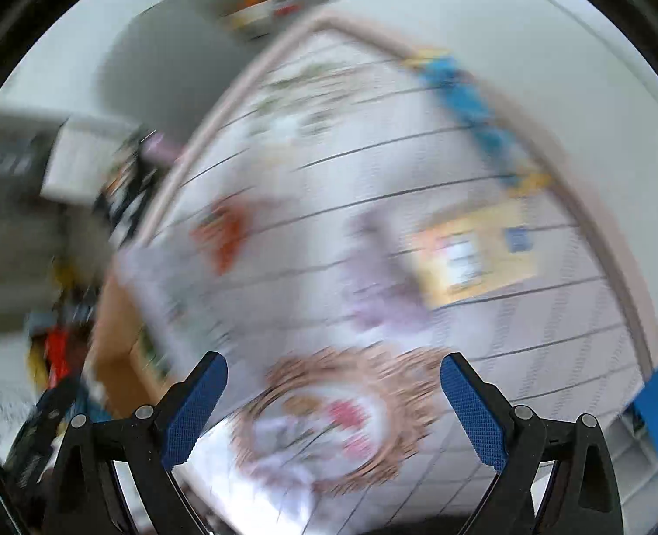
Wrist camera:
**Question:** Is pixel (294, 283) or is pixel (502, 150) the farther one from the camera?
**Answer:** Pixel (294, 283) is more distant.

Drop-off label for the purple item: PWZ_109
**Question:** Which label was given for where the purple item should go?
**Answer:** The purple item should go to PWZ_109.

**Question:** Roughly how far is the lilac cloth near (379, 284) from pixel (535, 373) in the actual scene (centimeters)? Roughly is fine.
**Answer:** They're about 19 cm apart.

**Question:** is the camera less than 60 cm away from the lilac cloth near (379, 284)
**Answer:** yes

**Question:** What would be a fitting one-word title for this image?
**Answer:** Tabletop

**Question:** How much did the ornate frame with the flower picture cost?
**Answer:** Can't tell from the photo.

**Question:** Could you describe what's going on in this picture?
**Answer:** A blurry view past two dark gripper fingers with blue pads shows a round-edged white table with dark lines, holding an ornate frame with a pink flower picture, a purple item, a yellowish packet and other small things.

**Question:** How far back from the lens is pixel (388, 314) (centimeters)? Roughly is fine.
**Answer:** Depth: 26 cm.

